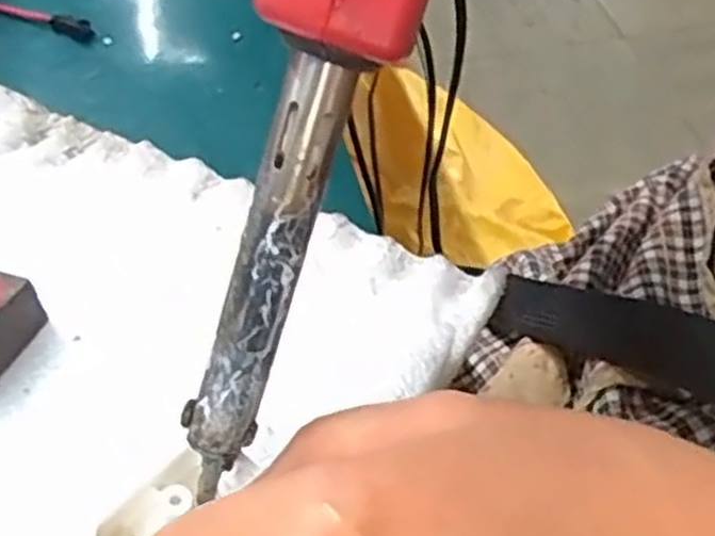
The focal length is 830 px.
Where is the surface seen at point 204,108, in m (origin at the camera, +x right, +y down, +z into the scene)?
(-0.061, -0.064, 0.348)

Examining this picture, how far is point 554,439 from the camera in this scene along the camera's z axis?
0.445 feet

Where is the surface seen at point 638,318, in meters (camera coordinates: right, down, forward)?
(0.099, 0.018, 0.282)

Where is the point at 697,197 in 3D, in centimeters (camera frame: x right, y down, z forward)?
(13.8, -2.8, 32.7)

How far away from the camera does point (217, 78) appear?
359 mm

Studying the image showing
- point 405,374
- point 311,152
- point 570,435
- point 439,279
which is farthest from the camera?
point 439,279

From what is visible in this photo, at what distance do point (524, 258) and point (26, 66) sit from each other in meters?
0.24

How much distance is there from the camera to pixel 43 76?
0.36 m

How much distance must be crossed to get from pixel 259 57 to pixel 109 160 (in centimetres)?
8.7

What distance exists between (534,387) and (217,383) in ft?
0.61

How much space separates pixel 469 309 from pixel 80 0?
0.24 m

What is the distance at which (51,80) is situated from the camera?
14.20 inches

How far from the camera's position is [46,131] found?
33.0 centimetres

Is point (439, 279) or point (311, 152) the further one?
point (439, 279)

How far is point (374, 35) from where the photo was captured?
5.59 inches

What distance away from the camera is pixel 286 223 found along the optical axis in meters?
0.16

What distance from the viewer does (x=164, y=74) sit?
1.182 feet

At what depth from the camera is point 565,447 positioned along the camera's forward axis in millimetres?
134

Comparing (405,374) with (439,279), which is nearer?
(405,374)

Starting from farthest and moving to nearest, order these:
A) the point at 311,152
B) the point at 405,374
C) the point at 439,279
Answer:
the point at 439,279 → the point at 405,374 → the point at 311,152

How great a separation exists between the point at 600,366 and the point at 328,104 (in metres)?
0.18

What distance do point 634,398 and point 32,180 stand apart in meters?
0.23
